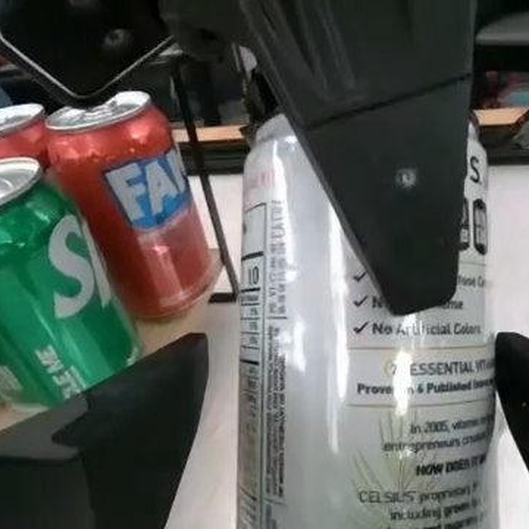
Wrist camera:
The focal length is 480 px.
end effector tip to the drink can located at (x=368, y=381) distance ... 1 in
left-right and up-down from the tool axis to the red can located at (x=2, y=132) ... left: 7 in and up: 2 in
the red can located at (x=2, y=132) distance along gripper axis ... 6 in
